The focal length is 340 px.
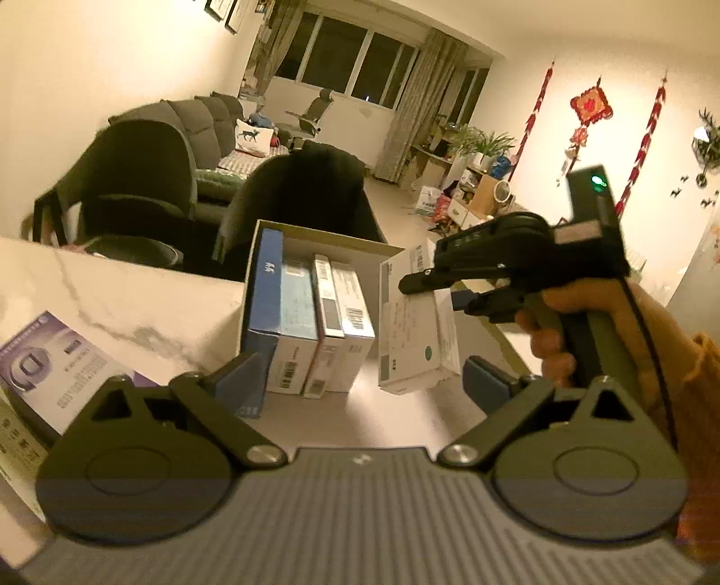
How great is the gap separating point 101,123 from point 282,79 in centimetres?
350.0

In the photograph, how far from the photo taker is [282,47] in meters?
3.478

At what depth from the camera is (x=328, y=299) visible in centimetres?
30.0

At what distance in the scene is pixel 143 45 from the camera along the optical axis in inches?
34.78

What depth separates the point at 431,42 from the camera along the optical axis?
11.672 feet

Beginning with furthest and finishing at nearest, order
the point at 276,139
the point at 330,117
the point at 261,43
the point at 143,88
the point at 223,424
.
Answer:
the point at 330,117
the point at 261,43
the point at 276,139
the point at 143,88
the point at 223,424

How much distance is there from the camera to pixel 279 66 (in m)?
3.621

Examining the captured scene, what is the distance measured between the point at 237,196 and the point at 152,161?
36.7cm

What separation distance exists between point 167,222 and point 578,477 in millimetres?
1099

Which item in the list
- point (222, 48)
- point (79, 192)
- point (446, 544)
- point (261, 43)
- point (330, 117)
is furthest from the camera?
point (330, 117)

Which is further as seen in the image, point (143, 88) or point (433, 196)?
point (433, 196)

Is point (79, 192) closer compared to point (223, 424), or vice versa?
point (223, 424)

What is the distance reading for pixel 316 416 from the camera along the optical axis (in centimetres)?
30.6

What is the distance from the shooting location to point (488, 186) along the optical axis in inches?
113.65

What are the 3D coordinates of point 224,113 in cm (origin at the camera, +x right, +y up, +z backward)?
(-105.2, 125.2, -217.3)

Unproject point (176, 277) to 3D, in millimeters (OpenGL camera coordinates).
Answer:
(-231, 1, -370)

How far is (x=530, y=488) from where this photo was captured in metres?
0.045

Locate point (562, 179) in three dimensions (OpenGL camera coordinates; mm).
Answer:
(1569, 783, -2230)

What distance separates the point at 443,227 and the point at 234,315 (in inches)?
131.43

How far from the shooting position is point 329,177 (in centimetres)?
85.4

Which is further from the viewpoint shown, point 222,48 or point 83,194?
point 222,48

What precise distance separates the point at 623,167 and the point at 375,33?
11.616ft

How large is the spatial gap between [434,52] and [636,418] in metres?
4.762
